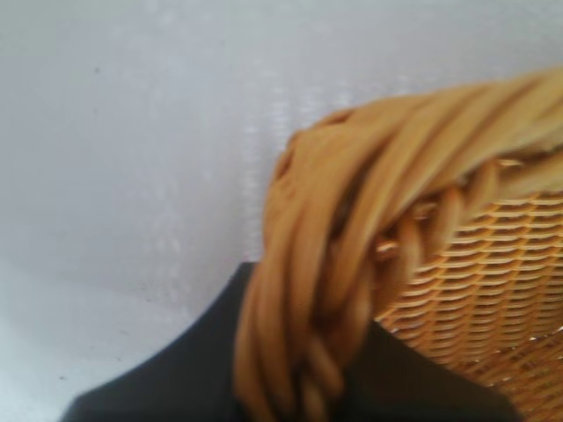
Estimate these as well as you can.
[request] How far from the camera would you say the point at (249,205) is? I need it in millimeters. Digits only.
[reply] 178
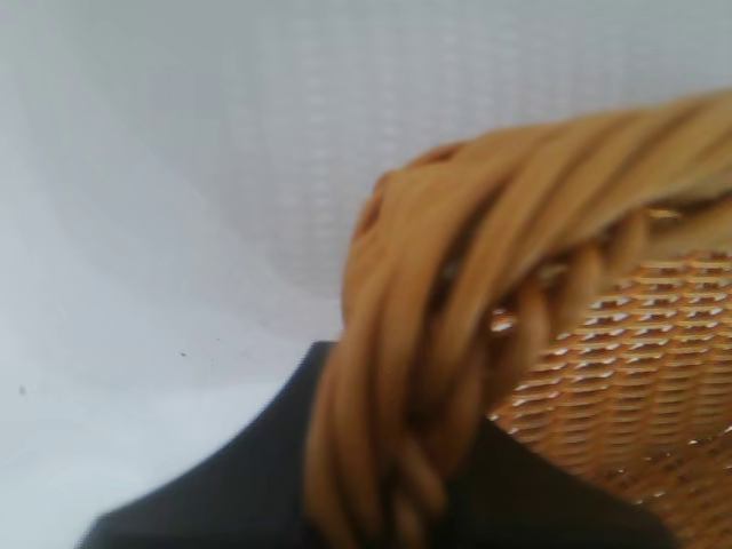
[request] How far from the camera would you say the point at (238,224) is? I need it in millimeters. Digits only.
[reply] 214
